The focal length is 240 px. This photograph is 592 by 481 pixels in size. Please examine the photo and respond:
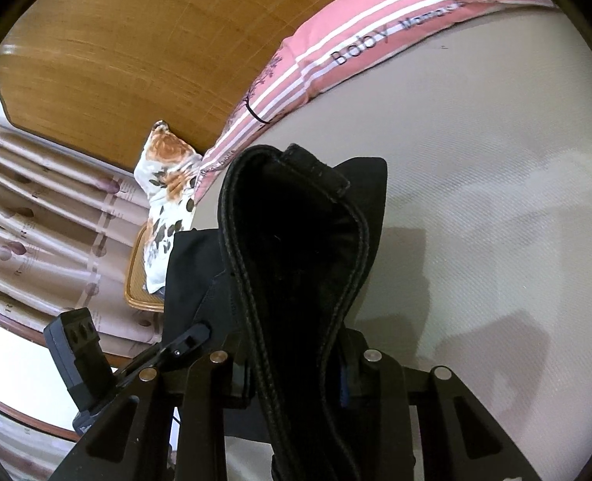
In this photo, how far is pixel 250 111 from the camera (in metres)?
0.397

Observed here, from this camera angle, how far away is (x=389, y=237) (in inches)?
7.28

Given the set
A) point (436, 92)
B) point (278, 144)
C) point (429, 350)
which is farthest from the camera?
point (278, 144)

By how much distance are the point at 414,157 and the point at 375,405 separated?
0.197m

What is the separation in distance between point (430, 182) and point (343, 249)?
122 mm

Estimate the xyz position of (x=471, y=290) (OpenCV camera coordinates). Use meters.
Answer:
(0.116, 0.031, 0.124)

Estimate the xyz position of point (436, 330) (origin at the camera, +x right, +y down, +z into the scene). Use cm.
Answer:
(9.6, 6.0, 13.4)

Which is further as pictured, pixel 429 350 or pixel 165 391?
pixel 429 350

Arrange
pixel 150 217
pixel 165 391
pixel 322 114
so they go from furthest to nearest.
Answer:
1. pixel 150 217
2. pixel 322 114
3. pixel 165 391

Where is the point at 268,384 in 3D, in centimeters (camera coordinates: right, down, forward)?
(-0.9, 4.9, 7.1)

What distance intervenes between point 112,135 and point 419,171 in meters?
1.042

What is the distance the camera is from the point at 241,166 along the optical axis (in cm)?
8.0

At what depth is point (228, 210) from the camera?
0.080 m

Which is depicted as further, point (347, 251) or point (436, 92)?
point (436, 92)

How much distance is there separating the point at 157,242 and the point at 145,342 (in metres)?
0.520

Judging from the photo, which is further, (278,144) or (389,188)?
(278,144)

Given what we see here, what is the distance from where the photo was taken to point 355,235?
0.100 meters

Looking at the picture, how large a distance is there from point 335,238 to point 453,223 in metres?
0.105

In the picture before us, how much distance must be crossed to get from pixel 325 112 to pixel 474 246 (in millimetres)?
275

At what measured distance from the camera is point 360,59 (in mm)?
252

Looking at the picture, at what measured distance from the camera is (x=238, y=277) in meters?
0.079

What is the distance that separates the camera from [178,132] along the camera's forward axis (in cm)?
69.5

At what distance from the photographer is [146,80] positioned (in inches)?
18.48
